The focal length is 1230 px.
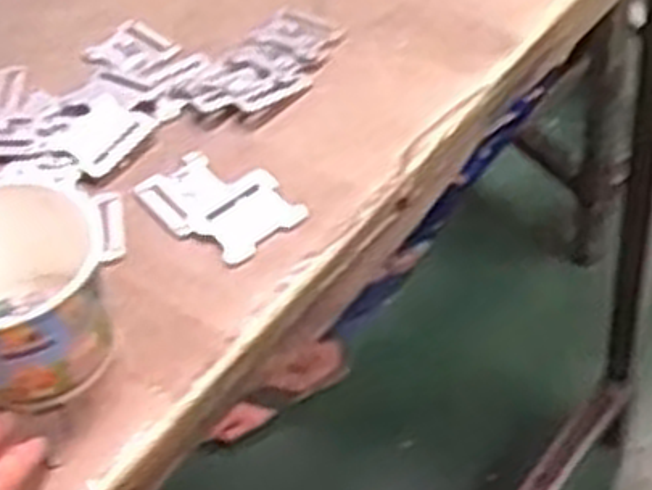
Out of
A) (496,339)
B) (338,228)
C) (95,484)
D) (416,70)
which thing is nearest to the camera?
(95,484)

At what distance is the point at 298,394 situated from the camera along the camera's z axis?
1518 millimetres

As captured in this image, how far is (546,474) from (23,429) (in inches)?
33.10

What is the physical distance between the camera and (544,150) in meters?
1.822

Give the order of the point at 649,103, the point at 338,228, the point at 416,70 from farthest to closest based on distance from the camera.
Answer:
the point at 649,103
the point at 416,70
the point at 338,228

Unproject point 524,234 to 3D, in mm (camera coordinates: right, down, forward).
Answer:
(280, -15, 1764)

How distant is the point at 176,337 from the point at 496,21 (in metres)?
0.310

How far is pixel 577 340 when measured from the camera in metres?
1.631

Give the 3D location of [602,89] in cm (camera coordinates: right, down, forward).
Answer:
(33.6, -18.9, 151.2)

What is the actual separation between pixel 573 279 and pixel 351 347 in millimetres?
369

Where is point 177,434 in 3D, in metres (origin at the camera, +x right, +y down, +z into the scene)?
(-0.072, 0.091, 0.595)

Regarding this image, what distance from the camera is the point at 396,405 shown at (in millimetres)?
1548

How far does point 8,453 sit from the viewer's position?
1.790 feet

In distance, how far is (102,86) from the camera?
737mm

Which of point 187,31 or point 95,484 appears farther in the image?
point 187,31

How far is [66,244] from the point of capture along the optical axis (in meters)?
0.618

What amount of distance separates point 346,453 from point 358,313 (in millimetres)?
169

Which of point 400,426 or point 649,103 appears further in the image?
point 400,426

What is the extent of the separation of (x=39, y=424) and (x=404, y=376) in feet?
3.319

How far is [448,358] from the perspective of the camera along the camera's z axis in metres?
1.599

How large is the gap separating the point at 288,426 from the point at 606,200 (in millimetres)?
504

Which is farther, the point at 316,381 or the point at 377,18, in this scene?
the point at 316,381

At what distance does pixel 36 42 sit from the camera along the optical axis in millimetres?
786
